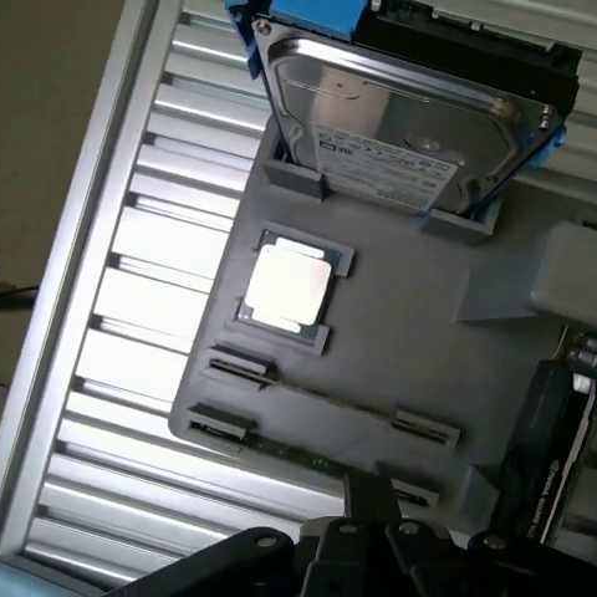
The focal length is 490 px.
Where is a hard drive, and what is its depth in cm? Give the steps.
Position in the image: (417, 111)
Edge pixels: (252, 62), (553, 147)
Size in the image = √((553 − 252)² + (147 − 62)²) = 313 px
Actual size ≈ 10.7 cm
Depth = focal length × actual size ÷ size in the image = 490 × 10.7 ÷ 313 = 16.8 cm
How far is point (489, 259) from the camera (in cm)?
28.9
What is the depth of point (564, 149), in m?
0.30
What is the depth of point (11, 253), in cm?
120.6
